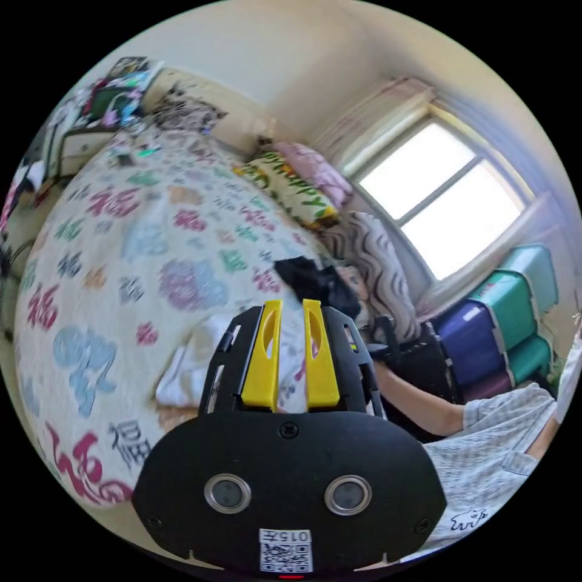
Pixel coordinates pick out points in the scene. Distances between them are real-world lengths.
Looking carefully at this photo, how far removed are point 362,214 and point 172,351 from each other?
60.47 inches

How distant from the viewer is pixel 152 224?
418 mm

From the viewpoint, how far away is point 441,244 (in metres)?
1.240

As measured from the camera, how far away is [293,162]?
50.67 inches

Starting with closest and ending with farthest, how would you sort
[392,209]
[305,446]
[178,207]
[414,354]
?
[305,446] → [178,207] → [414,354] → [392,209]

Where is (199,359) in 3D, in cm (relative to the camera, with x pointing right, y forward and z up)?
(-21.9, 34.6, -14.3)

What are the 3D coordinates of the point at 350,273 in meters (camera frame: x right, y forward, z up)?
(0.366, 1.064, 0.154)

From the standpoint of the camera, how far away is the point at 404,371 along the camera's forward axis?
838 millimetres

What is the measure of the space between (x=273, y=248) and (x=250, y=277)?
0.896ft

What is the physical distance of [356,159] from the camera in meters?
1.475

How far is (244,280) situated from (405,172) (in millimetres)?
2109

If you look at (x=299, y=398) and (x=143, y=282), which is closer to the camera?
(x=143, y=282)

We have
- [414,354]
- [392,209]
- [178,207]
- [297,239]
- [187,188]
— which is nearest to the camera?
[178,207]

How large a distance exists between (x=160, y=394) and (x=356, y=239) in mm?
1375

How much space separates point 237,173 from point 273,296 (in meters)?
1.163

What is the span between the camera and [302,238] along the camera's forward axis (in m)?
1.194

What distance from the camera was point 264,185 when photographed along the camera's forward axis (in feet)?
4.045

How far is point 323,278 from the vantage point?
775 mm

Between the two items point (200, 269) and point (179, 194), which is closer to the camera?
point (200, 269)

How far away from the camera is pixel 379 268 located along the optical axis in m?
1.022

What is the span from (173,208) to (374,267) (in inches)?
45.09

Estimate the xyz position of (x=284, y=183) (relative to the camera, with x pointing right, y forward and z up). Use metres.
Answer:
(-0.082, 1.259, 0.961)

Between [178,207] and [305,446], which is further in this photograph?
[178,207]
